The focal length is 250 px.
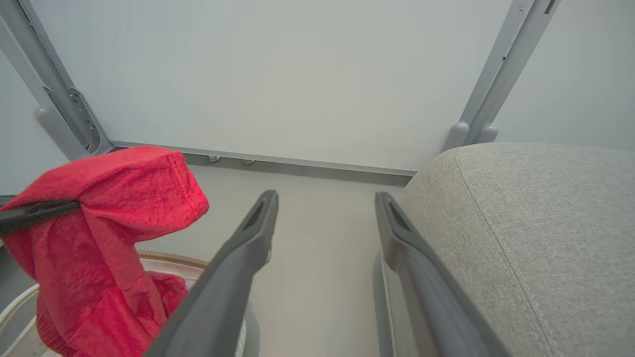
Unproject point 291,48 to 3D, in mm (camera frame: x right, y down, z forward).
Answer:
(-52, -266, 496)

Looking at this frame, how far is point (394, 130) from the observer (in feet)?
1.97

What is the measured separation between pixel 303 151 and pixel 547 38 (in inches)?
22.15

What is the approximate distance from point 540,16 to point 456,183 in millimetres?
414

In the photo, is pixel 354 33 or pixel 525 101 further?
pixel 525 101

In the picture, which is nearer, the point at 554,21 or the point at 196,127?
the point at 554,21

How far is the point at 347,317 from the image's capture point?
1.510 ft

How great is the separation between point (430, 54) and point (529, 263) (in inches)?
17.02

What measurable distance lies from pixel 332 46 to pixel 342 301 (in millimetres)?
512

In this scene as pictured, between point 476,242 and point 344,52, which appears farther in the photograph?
point 344,52

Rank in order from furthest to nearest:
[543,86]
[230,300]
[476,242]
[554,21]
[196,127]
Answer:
1. [196,127]
2. [543,86]
3. [554,21]
4. [476,242]
5. [230,300]

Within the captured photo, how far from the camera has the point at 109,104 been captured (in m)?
0.62

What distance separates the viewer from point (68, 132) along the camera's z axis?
0.55 meters

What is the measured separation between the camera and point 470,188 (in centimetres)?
26.5

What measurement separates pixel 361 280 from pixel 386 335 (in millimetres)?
109

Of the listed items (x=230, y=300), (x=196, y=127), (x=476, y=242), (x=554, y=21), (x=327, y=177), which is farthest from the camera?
(x=327, y=177)

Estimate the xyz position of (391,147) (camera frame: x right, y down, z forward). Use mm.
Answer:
(194, -80, 631)

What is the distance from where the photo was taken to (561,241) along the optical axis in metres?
0.19

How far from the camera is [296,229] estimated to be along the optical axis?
23.72 inches

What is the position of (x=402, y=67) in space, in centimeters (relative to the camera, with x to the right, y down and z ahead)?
(17.8, -22.9, 50.2)

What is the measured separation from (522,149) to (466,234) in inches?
5.87

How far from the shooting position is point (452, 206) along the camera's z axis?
26.6cm

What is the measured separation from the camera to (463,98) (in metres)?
0.53
